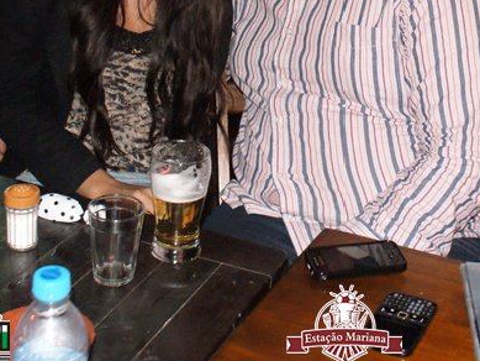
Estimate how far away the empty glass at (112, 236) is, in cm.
123.6
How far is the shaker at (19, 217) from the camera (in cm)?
128.8
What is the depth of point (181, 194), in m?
1.260
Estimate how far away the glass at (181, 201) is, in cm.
129.7
